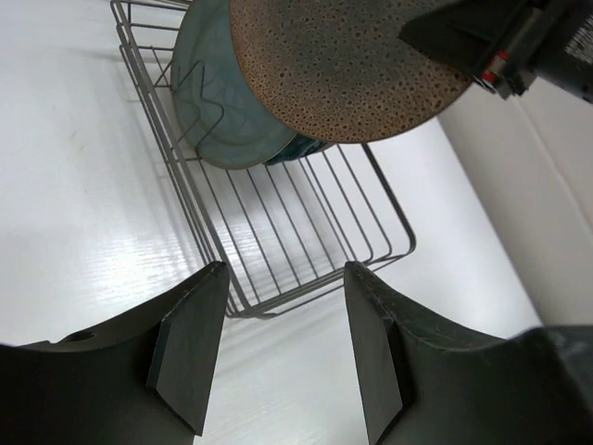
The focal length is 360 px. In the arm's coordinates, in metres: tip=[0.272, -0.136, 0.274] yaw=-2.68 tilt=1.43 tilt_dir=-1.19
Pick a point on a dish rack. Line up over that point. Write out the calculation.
Dish rack: at (287, 222)
Going straight down, the gripper lands at: (160, 361)
Error right in the image ≈ 0.133 m
Error up in the image ≈ 0.191 m
Image right, in the arm's axes = (cos(yaw), sin(yaw)) = (cos(-2.68), sin(-2.68)) = (-0.895, -0.445)
Image up, in the arm's axes = (-sin(yaw), cos(yaw)) = (0.445, -0.895)
Move = error right × image right + error up × image up = 0.133 × (-0.895, -0.445) + 0.191 × (0.445, -0.895) = (-0.034, -0.230) m
Target = tip + move = (0.272, -0.136) + (-0.034, -0.230) = (0.238, -0.366) m
Distance to move = √((-0.034)² + (-0.230)²) = 0.232 m
Lined up already (within 0.02 m)? 0.232 ≥ 0.02, so no
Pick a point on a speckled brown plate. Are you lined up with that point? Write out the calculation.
Speckled brown plate: at (326, 64)
Going straight down, the gripper lands at: (160, 361)
Error right in the image ≈ 0.060 m
Error up in the image ≈ 0.225 m
Image right, in the arm's axes = (cos(yaw), sin(yaw)) = (cos(-2.68), sin(-2.68)) = (-0.895, -0.445)
Image up, in the arm's axes = (-sin(yaw), cos(yaw)) = (0.445, -0.895)
Move = error right × image right + error up × image up = 0.060 × (-0.895, -0.445) + 0.225 × (0.445, -0.895) = (0.046, -0.228) m
Target = tip + move = (0.272, -0.136) + (0.046, -0.228) = (0.318, -0.364) m
Distance to move = √(0.046² + (-0.228)²) = 0.233 m
Lined up (within 0.02 m)? 0.233 ≥ 0.02, so no
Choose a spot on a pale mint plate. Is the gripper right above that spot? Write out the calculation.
Pale mint plate: at (244, 136)
Going straight down, the gripper lands at: (160, 361)
Error right in the image ≈ 0.031 m
Error up in the image ≈ 0.227 m
Image right, in the arm's axes = (cos(yaw), sin(yaw)) = (cos(-2.68), sin(-2.68)) = (-0.895, -0.445)
Image up, in the arm's axes = (-sin(yaw), cos(yaw)) = (0.445, -0.895)
Move = error right × image right + error up × image up = 0.031 × (-0.895, -0.445) + 0.227 × (0.445, -0.895) = (0.073, -0.217) m
Target = tip + move = (0.272, -0.136) + (0.073, -0.217) = (0.345, -0.353) m
Distance to move = √(0.073² + (-0.217)²) = 0.229 m
Lined up (within 0.02 m)? 0.229 ≥ 0.02, so no
